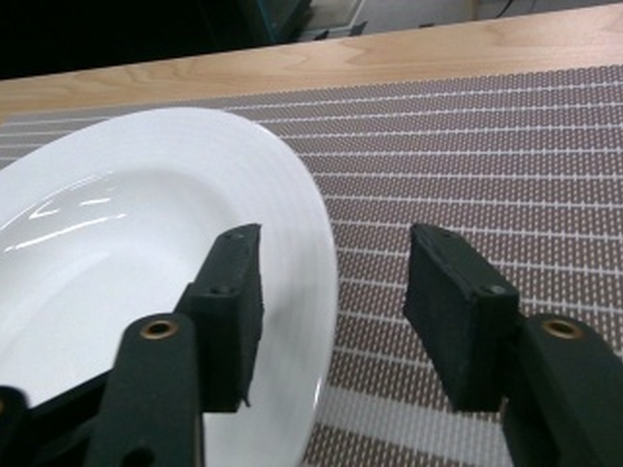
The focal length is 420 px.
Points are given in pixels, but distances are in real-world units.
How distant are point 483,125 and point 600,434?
0.506ft

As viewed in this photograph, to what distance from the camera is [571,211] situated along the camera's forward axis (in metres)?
0.144

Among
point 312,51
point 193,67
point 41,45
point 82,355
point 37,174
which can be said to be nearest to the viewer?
point 82,355

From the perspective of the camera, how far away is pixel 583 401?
0.051 metres

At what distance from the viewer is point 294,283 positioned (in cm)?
10.3

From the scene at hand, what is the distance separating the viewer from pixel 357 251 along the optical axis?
0.523 ft

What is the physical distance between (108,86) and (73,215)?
0.544 feet

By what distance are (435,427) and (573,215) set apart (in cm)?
8.4

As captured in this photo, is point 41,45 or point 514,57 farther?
point 41,45

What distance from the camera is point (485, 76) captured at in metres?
0.198

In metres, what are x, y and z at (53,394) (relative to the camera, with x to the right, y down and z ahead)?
(-0.097, 0.060, 0.156)

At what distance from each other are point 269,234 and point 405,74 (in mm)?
138

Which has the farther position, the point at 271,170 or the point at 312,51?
the point at 312,51

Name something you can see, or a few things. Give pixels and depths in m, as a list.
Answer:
- plate (84, 242): 0.191 m
- placemat (520, 146): 0.167 m

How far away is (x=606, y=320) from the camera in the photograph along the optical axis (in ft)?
0.396

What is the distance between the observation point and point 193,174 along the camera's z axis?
0.551 feet

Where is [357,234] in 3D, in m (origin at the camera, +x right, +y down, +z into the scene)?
(0.018, 0.000, 0.164)

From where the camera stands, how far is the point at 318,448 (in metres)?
0.122
